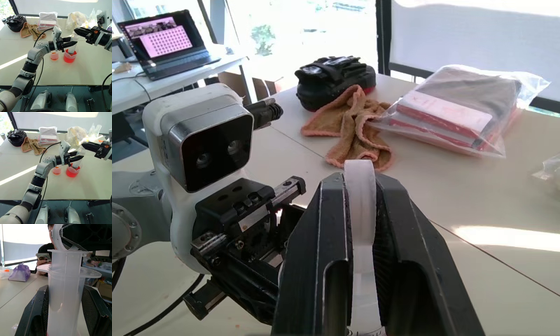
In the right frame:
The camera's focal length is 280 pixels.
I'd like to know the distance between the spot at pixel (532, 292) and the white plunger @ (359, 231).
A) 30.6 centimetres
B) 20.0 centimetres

A

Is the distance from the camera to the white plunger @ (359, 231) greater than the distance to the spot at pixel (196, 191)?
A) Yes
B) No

B

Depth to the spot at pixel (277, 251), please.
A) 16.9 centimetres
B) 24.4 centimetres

A

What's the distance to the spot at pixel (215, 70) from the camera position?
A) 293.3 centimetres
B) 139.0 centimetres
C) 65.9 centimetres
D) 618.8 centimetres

B

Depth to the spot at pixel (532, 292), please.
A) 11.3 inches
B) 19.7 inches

A

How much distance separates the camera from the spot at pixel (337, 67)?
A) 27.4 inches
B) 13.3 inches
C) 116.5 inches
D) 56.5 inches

A

